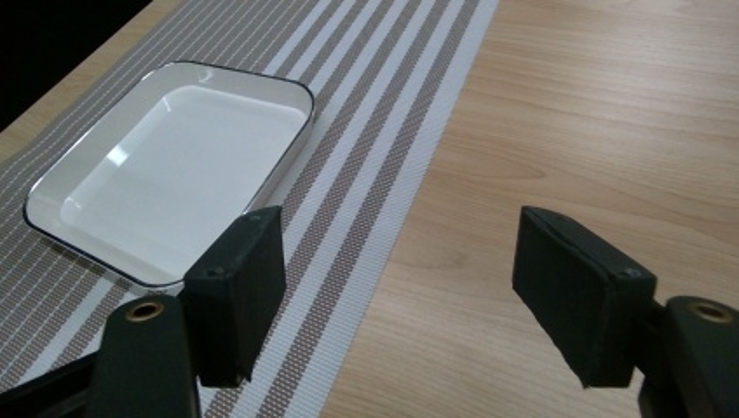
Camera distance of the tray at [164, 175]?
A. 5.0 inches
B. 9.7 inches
B
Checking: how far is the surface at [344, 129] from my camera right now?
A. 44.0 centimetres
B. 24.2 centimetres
B
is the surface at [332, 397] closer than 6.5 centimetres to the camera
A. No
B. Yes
A
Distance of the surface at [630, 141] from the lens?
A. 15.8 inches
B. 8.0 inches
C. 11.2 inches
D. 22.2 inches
B
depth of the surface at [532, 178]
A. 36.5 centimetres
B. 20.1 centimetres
B
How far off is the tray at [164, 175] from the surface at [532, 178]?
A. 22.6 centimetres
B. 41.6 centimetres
A
